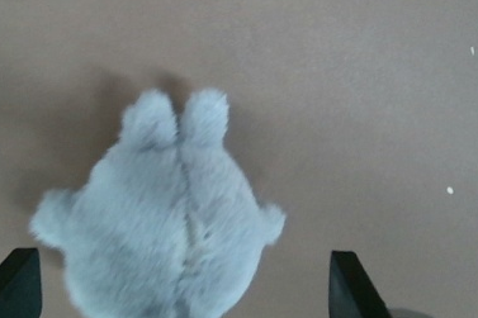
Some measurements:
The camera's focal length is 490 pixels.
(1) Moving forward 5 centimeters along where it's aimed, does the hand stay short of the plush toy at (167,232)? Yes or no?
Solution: no
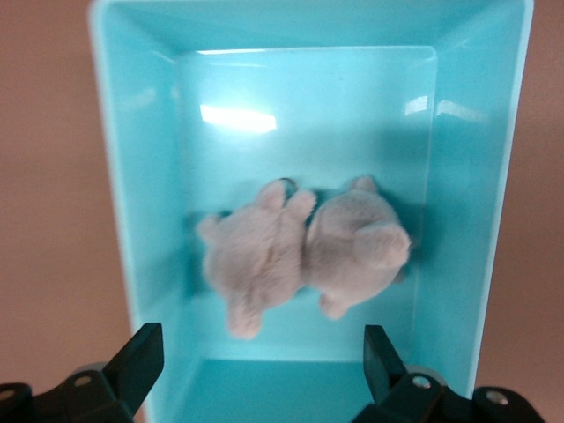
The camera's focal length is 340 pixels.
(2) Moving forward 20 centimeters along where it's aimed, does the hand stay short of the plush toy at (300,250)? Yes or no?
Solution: no
